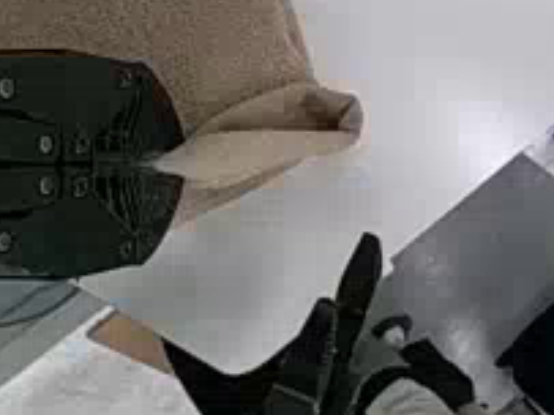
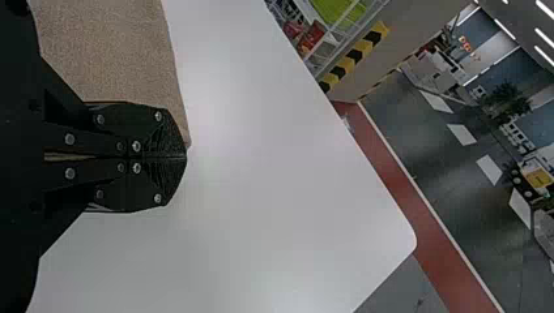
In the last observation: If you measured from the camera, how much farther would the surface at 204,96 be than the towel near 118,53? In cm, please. 8.5 cm.
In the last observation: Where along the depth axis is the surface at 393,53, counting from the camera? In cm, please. 252.3 cm.
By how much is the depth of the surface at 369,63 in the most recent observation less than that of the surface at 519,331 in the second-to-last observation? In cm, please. 194.6 cm.
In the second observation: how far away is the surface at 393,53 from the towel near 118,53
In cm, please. 263.8 cm.
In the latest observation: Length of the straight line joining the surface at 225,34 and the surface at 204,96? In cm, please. 19.9 cm.
